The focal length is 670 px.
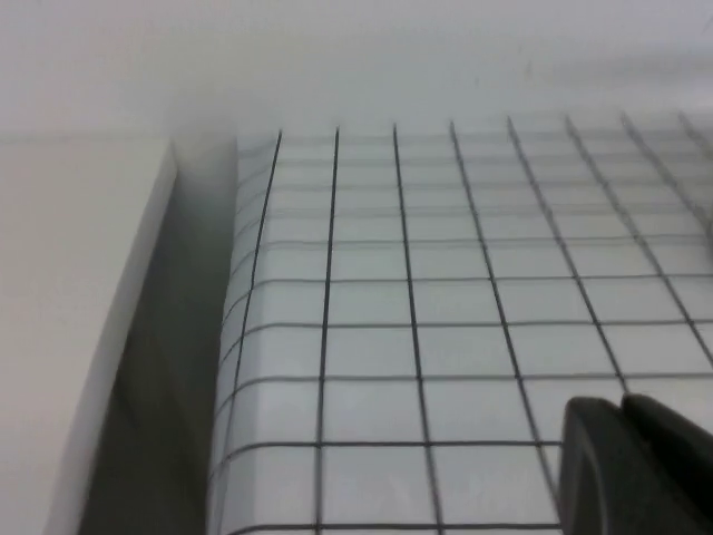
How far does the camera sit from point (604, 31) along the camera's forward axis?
1.810ft

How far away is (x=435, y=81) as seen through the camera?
558mm

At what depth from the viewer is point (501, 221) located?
448mm

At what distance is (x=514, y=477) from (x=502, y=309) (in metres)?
0.11

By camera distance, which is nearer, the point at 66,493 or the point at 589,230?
the point at 66,493

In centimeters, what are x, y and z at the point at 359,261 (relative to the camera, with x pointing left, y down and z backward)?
(-0.4, -0.9, -41.7)

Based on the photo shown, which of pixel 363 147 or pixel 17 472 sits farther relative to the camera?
pixel 363 147

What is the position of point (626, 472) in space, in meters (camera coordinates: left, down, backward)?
(-0.034, 0.025, -0.085)

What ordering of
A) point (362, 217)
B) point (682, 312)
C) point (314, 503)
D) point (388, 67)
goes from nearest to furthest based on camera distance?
point (314, 503), point (682, 312), point (362, 217), point (388, 67)

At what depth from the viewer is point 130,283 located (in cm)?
42.4

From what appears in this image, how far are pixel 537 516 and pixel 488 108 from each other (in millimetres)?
387

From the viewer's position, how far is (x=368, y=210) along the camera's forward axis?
0.46 metres

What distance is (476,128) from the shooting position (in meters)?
0.56

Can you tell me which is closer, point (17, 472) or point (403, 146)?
point (17, 472)

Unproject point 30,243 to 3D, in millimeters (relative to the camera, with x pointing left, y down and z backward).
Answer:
(211, -22, -444)

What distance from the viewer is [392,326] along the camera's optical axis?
36.7 centimetres

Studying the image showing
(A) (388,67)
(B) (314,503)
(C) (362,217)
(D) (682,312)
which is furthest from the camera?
(A) (388,67)

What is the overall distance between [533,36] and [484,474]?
388 mm

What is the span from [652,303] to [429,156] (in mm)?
213

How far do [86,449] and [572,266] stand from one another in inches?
11.26

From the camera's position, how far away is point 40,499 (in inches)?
11.37

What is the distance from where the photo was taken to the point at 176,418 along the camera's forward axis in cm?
69.7

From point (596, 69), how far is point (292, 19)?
0.26 metres
